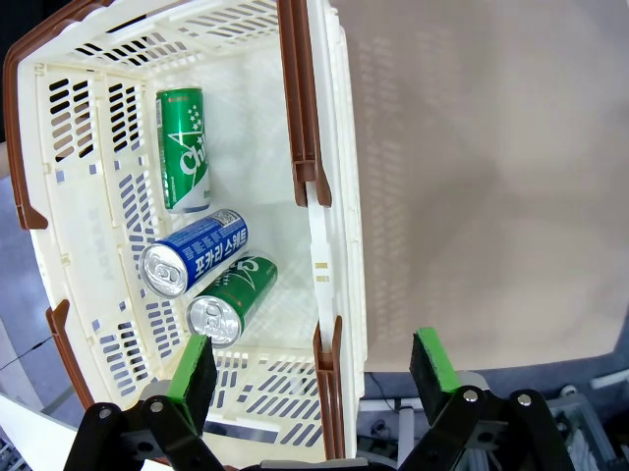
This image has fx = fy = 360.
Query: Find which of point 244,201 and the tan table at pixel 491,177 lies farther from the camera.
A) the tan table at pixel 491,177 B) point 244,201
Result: B) point 244,201
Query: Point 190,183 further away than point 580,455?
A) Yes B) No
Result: B) No
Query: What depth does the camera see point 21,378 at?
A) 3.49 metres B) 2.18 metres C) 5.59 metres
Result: B) 2.18 metres
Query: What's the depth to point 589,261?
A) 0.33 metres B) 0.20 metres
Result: A) 0.33 metres
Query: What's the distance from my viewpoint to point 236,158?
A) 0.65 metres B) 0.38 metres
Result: B) 0.38 metres
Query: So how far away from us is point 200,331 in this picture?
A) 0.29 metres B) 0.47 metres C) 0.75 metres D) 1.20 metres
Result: A) 0.29 metres
